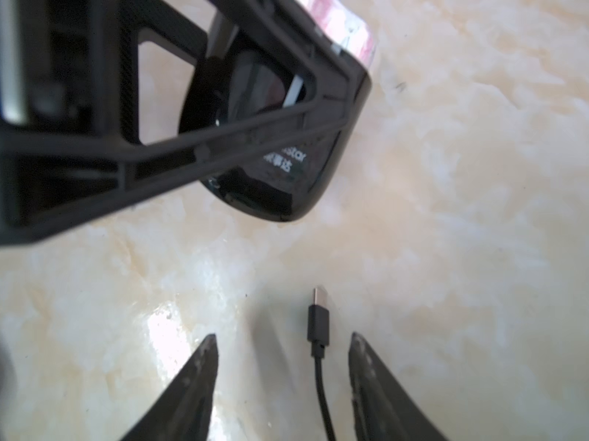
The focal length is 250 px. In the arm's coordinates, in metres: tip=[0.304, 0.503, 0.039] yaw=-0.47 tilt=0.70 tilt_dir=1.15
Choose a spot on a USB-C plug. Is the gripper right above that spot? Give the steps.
USB-C plug: pixel (318, 324)
Where the gripper would land: (286, 338)
Error right in the image ≈ 0.016 m
Error up in the image ≈ 0.007 m
Image right, in the arm's axes = (cos(yaw), sin(yaw)) = (cos(-0.47), sin(-0.47)) = (0.892, -0.453)
Image up, in the arm's axes = (-sin(yaw), cos(yaw)) = (0.453, 0.892)
Move = error right · image right + error up · image up = 0.016 · (0.892, -0.453) + 0.007 · (0.453, 0.892) = (0.017, -0.001) m
Goal = tip + move = (0.304, 0.503) + (0.017, -0.001) = (0.321, 0.502) m
Length of the move = √(0.017² + (-0.001)²) = 0.017 m
Lined up (within 0.02 m)? 0.017 < 0.02, so yes
